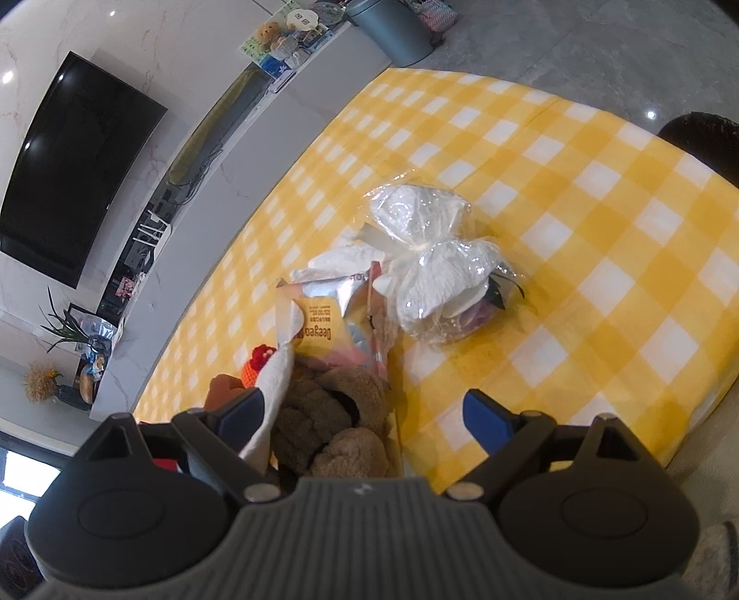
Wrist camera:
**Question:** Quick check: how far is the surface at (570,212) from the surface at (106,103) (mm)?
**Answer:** 1851 millimeters or so.

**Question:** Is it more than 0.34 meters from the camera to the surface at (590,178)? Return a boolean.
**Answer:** false

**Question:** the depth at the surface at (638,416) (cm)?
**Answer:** Around 13.2 centimeters.

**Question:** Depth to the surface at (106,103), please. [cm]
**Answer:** About 103.7 centimeters.

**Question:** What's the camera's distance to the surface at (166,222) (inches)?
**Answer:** Somewhere near 63.5 inches.

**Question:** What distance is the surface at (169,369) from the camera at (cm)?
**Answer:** It's 54.9 centimeters away.

